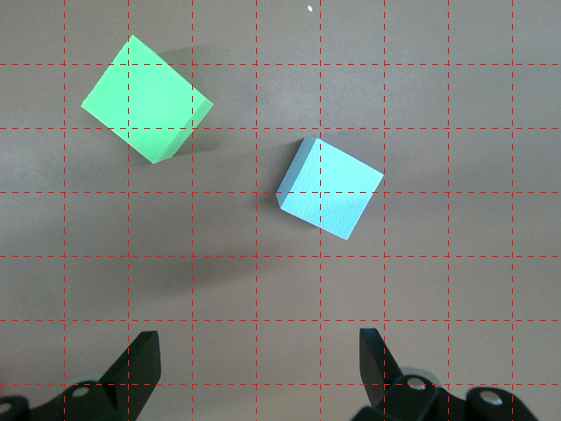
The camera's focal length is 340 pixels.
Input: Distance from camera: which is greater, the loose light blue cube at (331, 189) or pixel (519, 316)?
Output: pixel (519, 316)
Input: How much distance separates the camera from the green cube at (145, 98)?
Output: 9.0 inches
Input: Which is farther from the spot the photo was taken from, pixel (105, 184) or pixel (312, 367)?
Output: pixel (312, 367)
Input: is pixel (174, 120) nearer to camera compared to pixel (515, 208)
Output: yes
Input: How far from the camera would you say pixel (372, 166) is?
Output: 12.5 inches
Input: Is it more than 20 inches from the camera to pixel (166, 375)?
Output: no
